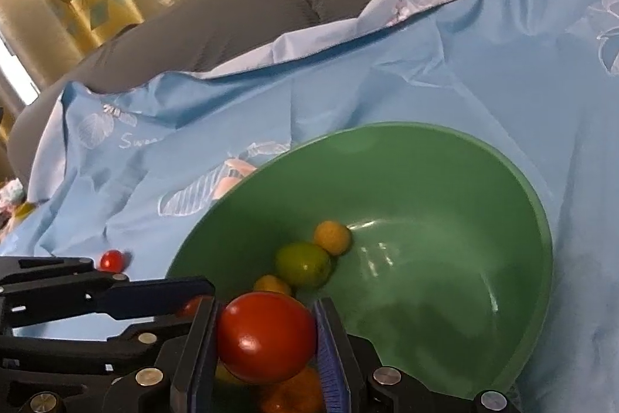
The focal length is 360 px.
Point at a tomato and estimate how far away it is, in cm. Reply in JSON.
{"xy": [267, 335], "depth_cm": 10.1}
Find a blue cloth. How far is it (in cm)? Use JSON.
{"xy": [553, 63], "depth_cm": 31.1}
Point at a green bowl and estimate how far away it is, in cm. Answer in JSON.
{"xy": [445, 274], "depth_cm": 20.0}
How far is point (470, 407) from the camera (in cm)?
6.6
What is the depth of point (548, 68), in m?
0.310
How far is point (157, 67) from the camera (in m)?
0.590
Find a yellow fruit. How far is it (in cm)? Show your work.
Pixel: (332, 234)
Edge pixels: (317, 226), (349, 248)
Span in pixels = sqrt((349 - 317)^2 + (248 - 226)^2) = 39 px
True span ≈ 2.8 cm
Distance = focal length * true span / span in pixels = 360 * 2.8 / 39 = 25.8 cm
